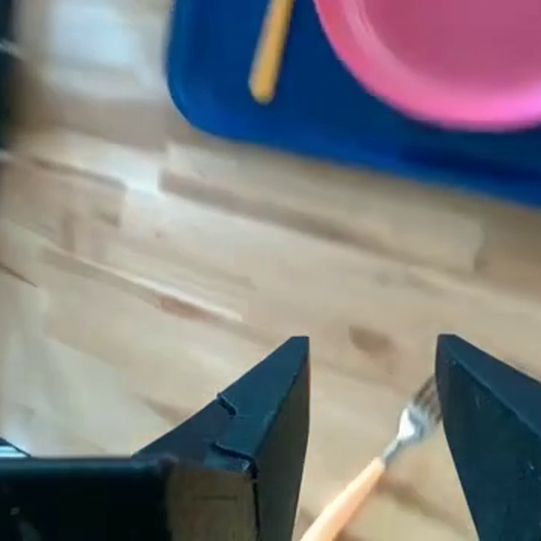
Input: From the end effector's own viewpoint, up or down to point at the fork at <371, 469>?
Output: Down.
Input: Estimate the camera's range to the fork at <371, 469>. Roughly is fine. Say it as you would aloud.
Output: Thirty-eight centimetres.
